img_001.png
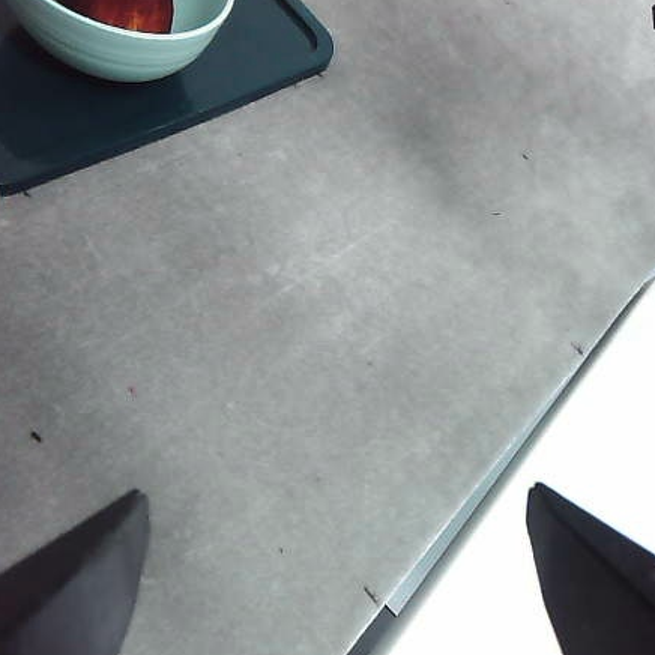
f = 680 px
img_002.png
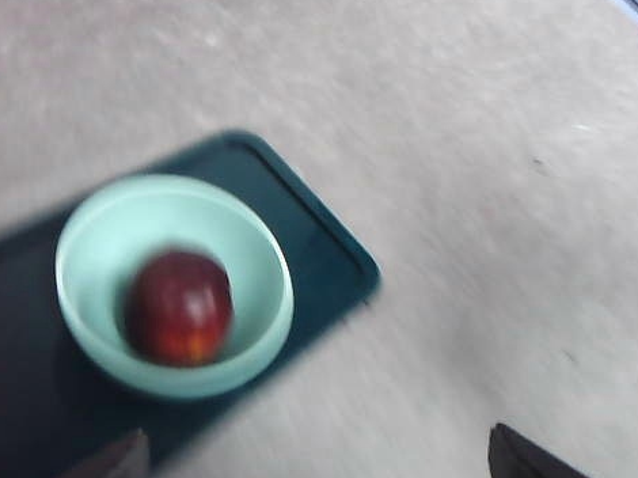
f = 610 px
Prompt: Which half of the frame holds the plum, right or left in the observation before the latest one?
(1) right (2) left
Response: (2)

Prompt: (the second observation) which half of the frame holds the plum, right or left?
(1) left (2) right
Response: (1)

